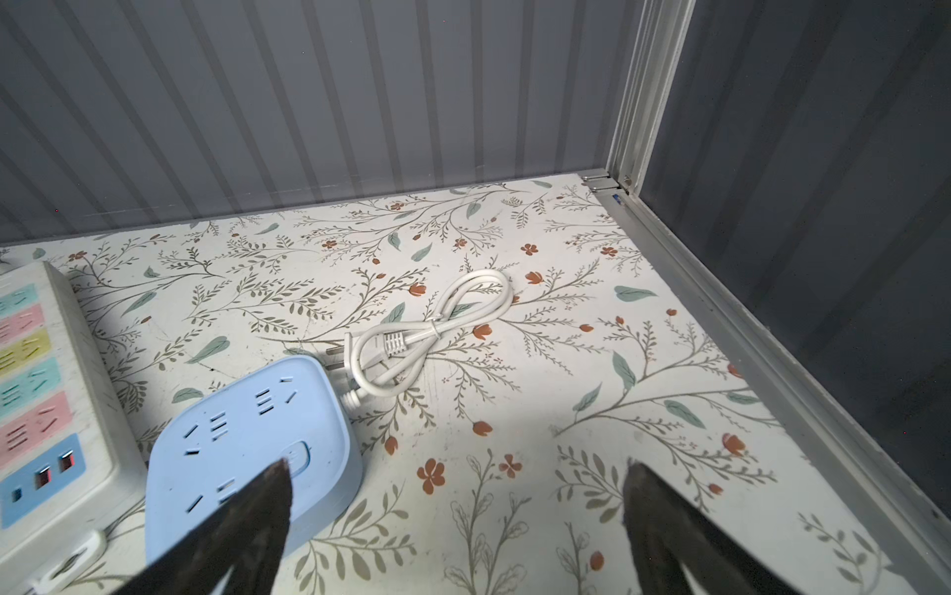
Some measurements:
Prompt: If this photo were flipped left-to-right, would the white power strip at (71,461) appear to the left or right of the blue square socket block at (272,416)?
A) left
B) right
Response: B)

Prompt: To start with the rightmost of the two items in the image, which should the arm pick up, the blue square socket block at (272,416) or the white power strip?
A) the blue square socket block
B) the white power strip
Response: A)

